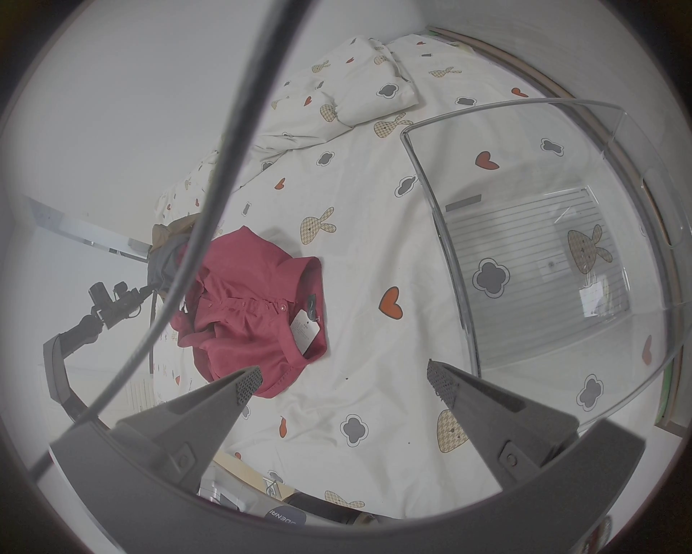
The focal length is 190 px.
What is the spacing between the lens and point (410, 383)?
0.207m

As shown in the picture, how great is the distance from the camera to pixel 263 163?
50.3 cm

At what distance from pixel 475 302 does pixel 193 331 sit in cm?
64.5

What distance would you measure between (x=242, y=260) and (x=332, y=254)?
17.4 cm

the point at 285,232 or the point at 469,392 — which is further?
the point at 285,232

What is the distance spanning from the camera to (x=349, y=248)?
0.982 feet

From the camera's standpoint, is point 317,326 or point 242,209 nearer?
point 317,326

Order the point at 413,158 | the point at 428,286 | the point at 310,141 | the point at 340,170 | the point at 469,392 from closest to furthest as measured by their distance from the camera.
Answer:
the point at 469,392 < the point at 413,158 < the point at 428,286 < the point at 340,170 < the point at 310,141

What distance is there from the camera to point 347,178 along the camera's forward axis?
13.33 inches

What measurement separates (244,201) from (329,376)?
1.819ft

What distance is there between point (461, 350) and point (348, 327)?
153 mm

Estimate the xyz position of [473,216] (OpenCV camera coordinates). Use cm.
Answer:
(17.6, -8.4, 21.9)

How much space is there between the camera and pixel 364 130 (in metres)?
0.353

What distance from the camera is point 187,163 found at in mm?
869

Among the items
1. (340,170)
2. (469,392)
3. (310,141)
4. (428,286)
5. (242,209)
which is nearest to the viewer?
(469,392)

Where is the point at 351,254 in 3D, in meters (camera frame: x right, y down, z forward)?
(0.009, -0.036, 0.295)

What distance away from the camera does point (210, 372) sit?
345 millimetres

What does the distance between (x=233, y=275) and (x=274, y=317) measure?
0.480ft

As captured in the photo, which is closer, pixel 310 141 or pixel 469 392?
pixel 469 392

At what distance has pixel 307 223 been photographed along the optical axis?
35.7cm

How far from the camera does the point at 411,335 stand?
22.2 cm

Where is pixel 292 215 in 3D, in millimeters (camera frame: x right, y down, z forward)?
(-116, -134, 387)

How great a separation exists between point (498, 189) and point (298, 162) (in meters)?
0.447
